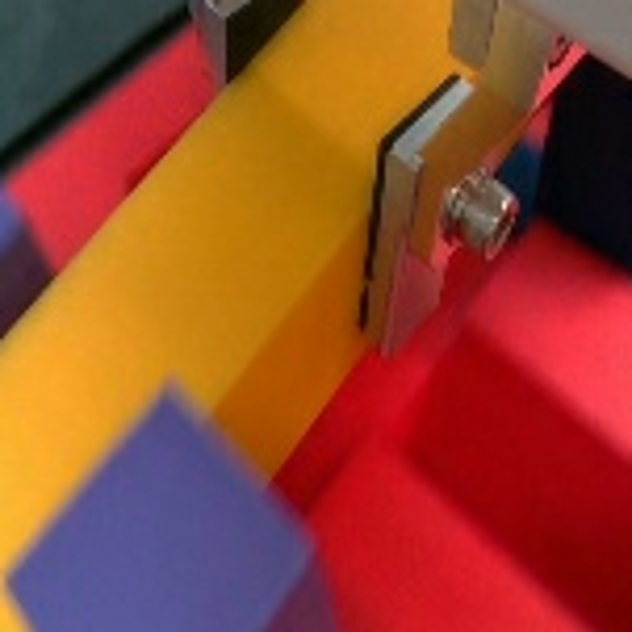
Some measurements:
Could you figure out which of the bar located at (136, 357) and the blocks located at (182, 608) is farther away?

bar

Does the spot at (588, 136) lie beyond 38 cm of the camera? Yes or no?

No.

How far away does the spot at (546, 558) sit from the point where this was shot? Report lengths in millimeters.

183

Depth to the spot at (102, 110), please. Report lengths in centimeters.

22.3

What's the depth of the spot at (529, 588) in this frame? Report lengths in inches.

5.2

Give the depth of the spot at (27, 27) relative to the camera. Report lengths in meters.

0.305

